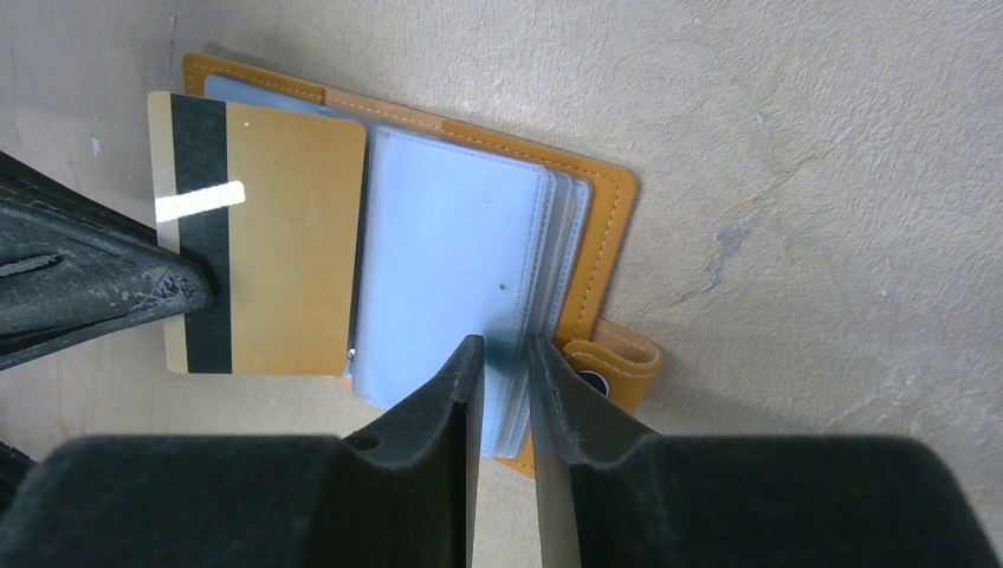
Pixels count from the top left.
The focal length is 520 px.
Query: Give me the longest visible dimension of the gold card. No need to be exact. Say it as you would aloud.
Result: three inches
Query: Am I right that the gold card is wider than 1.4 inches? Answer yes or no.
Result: yes
